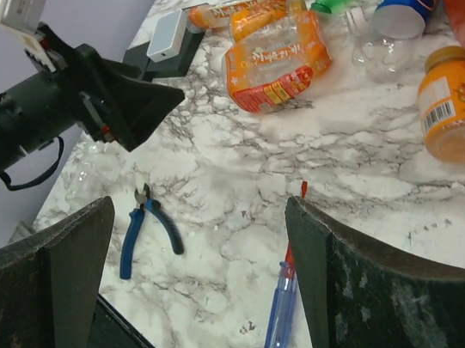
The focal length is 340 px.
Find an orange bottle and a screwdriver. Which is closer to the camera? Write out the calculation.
Orange bottle: pixel (450, 97), depth: about 29.2 cm
Screwdriver: pixel (278, 332), depth: about 34.5 cm
Compare the depths: 29.2 < 34.5
Answer: orange bottle
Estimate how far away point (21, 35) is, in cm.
25.4
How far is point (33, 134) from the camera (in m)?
0.289
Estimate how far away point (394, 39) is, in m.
0.400
